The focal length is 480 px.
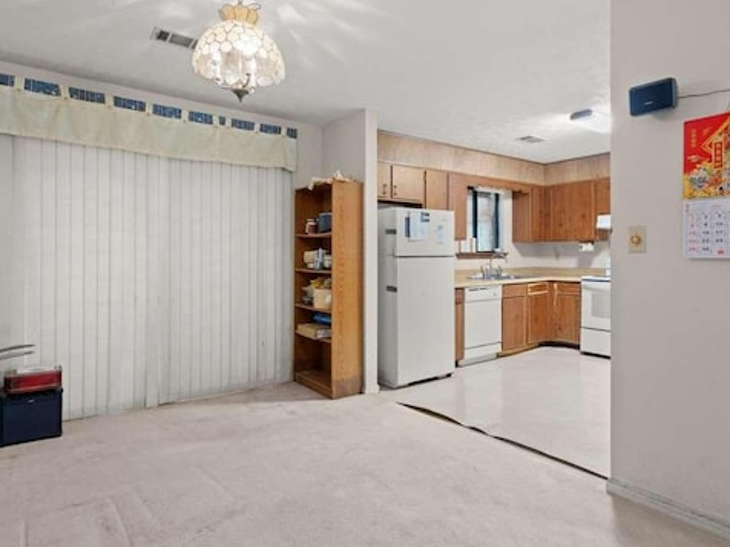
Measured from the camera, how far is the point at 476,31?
8.86 feet

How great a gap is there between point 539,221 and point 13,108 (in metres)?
5.63

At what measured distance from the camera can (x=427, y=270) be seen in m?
4.46

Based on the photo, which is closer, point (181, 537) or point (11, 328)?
point (181, 537)

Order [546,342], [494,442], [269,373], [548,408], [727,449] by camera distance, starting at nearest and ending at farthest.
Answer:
1. [727,449]
2. [494,442]
3. [548,408]
4. [269,373]
5. [546,342]

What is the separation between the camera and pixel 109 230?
3.75 m

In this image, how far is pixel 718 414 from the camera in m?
1.96

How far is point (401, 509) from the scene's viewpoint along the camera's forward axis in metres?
2.27

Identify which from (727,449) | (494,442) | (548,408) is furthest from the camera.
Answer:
(548,408)

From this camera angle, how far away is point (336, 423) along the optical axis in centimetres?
345

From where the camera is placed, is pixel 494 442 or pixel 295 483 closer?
pixel 295 483

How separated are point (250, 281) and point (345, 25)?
2.41 m

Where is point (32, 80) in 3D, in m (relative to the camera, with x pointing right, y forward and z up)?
(-2.25, 3.42, 1.32)

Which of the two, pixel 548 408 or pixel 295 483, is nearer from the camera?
pixel 295 483

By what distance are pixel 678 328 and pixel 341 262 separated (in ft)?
8.44

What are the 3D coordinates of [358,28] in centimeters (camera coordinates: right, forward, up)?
(-3, 270, 138)

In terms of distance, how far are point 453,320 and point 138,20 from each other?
3.43 meters

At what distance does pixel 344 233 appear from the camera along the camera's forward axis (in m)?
4.08

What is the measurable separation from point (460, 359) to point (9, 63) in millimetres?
4463

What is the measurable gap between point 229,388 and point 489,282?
2974 millimetres

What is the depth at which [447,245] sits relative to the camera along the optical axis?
15.1 feet

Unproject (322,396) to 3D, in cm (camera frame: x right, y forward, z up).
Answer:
(-35, 412, -103)

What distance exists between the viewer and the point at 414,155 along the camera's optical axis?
199 inches
